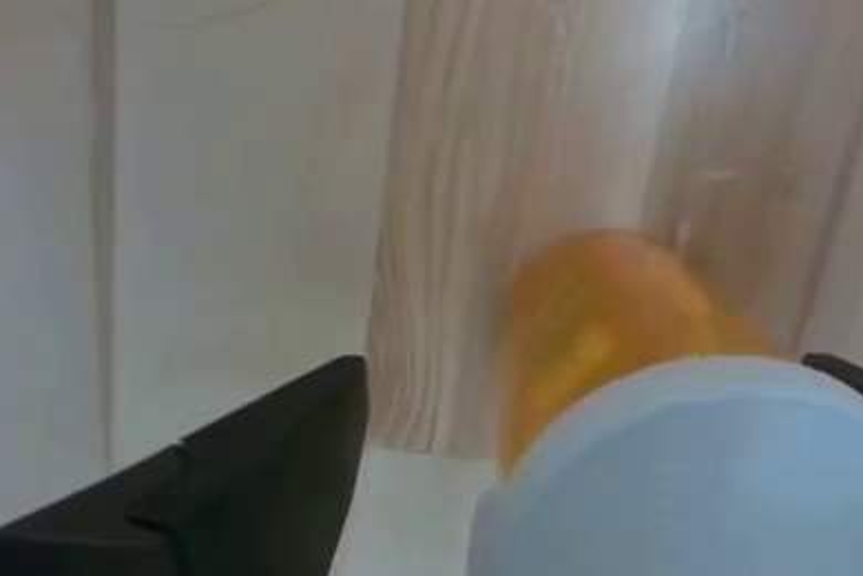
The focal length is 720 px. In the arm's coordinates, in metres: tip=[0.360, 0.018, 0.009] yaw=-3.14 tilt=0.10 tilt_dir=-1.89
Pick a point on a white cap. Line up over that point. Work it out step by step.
White cap: pixel (718, 517)
Spot straight below the gripper: (586, 381)
Error right in the image ≈ 0.006 m
Error up in the image ≈ 0.008 m (measured in the arm's xy plane; from this camera angle, the point appears below the landing spot)
Image right, in the arm's axes = (cos(yaw), sin(yaw)) = (cos(-3.14), sin(-3.14)) = (-1.000, -0.002)
Image up, in the arm's axes = (-sin(yaw), cos(yaw)) = (0.002, -1.000)
Move = error right × image right + error up × image up = 0.006 × (-1.000, -0.002) + 0.008 × (0.002, -1.000) = (-0.006, -0.008) m
New position = tip + move = (0.360, 0.018) + (-0.006, -0.008) = (0.354, 0.010) m
Distance to move = √((-0.006)² + (-0.008)²) = 0.010 m
Lined up before the move (within 0.02 m)? 0.010 < 0.02, so yes
